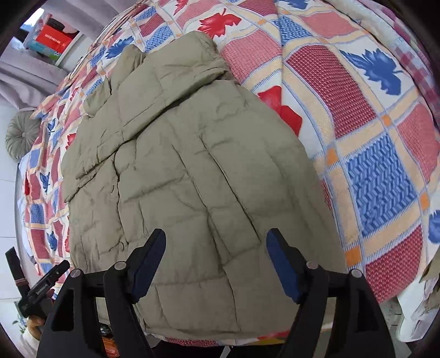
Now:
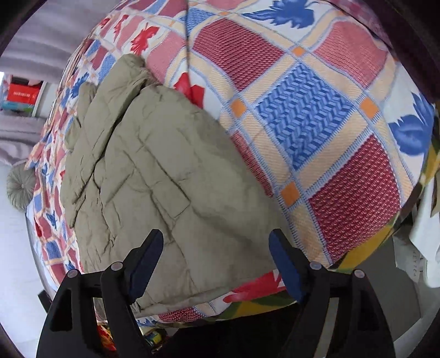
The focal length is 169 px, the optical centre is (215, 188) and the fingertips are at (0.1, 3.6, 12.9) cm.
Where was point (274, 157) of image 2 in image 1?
[349, 218]
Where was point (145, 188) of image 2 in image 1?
[199, 206]
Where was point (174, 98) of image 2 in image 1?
[269, 112]
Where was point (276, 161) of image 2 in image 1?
[350, 222]
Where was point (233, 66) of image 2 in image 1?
[337, 109]
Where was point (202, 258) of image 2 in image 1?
[259, 301]
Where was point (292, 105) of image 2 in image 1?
[375, 174]
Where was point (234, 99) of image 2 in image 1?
[331, 146]
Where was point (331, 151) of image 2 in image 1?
[393, 229]
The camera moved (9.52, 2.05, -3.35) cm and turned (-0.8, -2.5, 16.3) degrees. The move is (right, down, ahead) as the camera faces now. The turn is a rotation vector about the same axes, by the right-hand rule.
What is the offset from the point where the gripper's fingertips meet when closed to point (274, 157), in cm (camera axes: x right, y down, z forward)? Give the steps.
Same point in image 1: (349, 218)
Lens distortion: too large to triangulate
Depth by eye ≈ 16.5 cm
Right of the camera ≈ 6.1 cm
Down from the camera ≈ -3.2 cm
Offset = (right, down, depth) - fingertips = (6.1, -3.2, 16.5) - (0.1, 3.6, 12.9) = (6.0, -6.8, 3.6) cm
If I closed now, would that point be between the fingertips? no
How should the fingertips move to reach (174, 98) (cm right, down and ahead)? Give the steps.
Same point in image 1: (269, 112)
Lens distortion: too large to triangulate
Depth by eye ≈ 19.6 cm
Right of the camera ≈ -5.4 cm
Down from the camera ≈ -11.8 cm
Offset = (right, down, depth) - fingertips = (-5.4, -11.8, 19.6) - (0.1, 3.6, 12.9) = (-5.5, -15.4, 6.7) cm
If I closed now, would that point be between the fingertips? no
